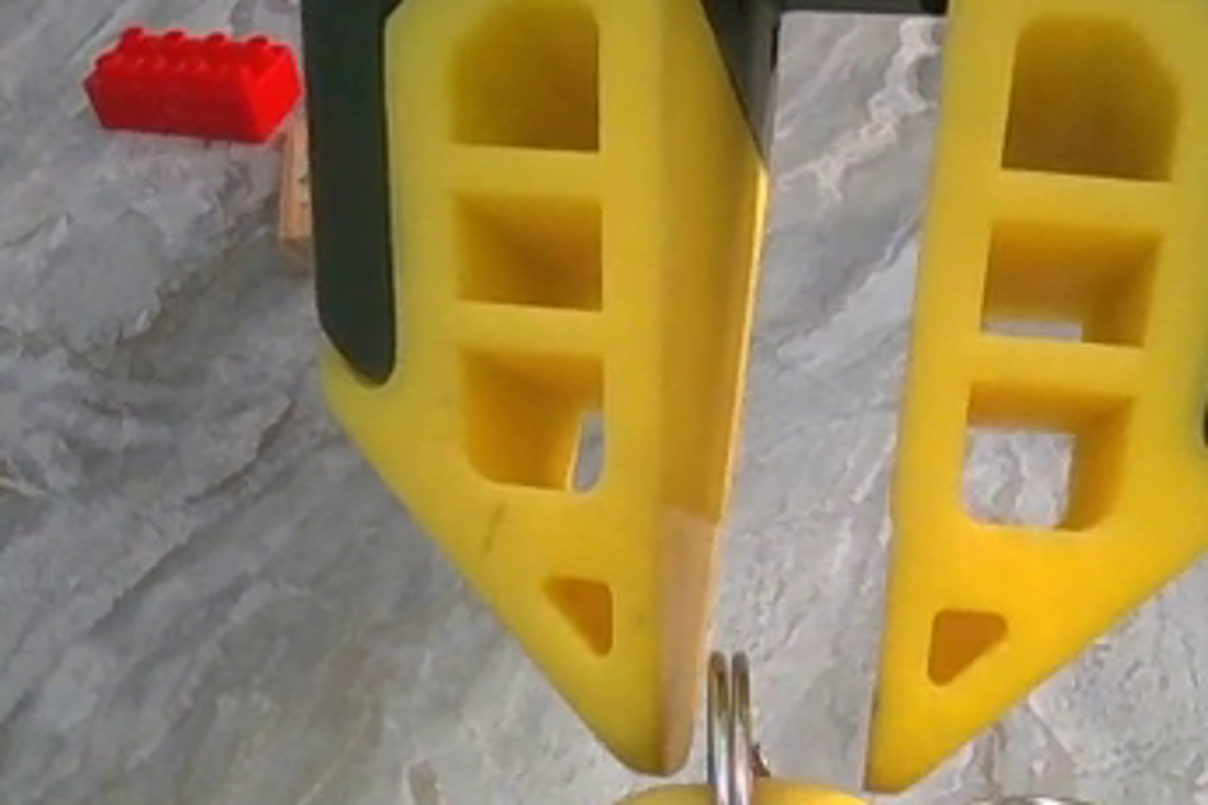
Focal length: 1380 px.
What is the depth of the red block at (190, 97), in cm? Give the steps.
Physical span ≈ 3.6 cm
Edge pixels: (188, 137), (196, 32)
Span in pixels = sqrt((196 - 188)^2 + (137 - 32)^2) = 105 px
Depth = focal length * physical span / span in pixels = 1380 * 3.6 / 105 = 47.3 cm
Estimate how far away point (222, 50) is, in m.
0.461
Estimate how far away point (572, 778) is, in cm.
28.9
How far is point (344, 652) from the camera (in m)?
0.314
